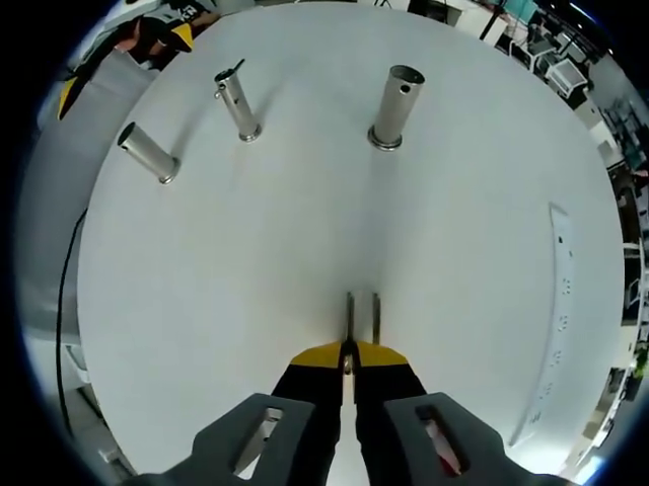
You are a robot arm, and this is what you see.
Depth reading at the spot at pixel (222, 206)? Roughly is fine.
13 centimetres.
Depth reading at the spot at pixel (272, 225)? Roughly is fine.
13 centimetres.
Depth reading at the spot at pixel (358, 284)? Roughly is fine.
13 centimetres.
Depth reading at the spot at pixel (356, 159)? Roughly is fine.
14 centimetres.
